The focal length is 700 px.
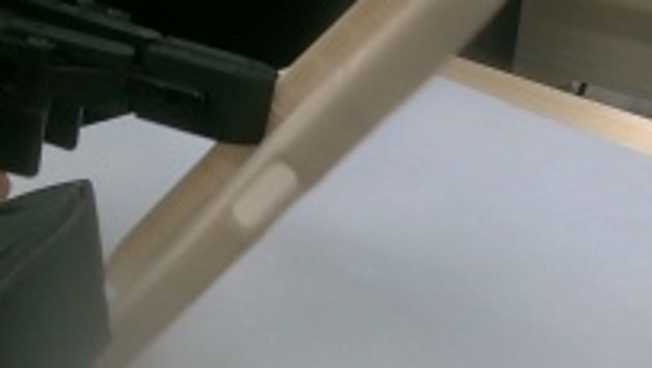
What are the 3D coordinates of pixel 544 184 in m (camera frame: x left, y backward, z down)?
(-0.139, -0.430, 0.000)

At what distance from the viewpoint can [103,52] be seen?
204mm

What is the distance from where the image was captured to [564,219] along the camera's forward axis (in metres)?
0.394

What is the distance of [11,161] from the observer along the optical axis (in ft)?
0.718

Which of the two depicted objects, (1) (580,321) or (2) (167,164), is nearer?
(1) (580,321)

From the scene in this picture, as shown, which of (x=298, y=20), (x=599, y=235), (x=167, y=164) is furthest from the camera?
(x=298, y=20)

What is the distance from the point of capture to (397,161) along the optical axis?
468mm

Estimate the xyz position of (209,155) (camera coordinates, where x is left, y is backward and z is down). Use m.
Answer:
(0.036, -0.222, -0.009)

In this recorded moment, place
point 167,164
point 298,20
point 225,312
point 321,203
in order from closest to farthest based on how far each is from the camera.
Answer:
point 225,312 → point 321,203 → point 167,164 → point 298,20

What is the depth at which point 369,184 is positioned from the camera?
0.445 meters

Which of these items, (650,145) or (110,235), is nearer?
(110,235)

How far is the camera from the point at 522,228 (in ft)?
1.274

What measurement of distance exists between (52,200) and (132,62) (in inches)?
5.44

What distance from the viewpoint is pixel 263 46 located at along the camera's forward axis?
1.708 meters

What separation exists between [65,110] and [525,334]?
8.49 inches

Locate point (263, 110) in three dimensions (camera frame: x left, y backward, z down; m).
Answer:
(0.018, -0.210, -0.022)

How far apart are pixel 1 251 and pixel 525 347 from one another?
0.271 metres

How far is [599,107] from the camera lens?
572 millimetres

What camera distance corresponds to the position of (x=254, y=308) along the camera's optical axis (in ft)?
1.123

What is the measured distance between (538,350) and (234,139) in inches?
6.93

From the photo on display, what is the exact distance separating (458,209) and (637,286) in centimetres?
11.2

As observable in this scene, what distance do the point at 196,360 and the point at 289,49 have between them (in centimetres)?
147.6
